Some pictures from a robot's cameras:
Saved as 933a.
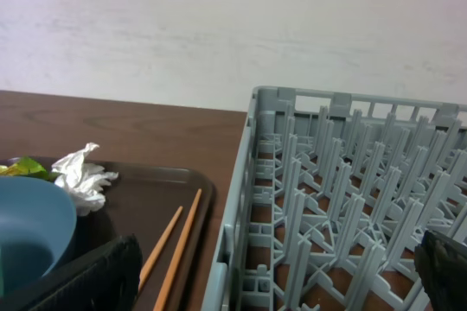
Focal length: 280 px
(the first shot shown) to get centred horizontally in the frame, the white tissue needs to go right.
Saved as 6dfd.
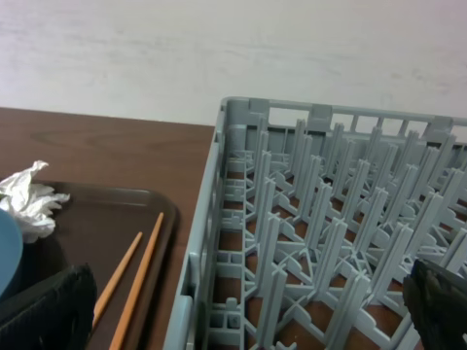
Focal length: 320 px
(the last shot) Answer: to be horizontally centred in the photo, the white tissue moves right.
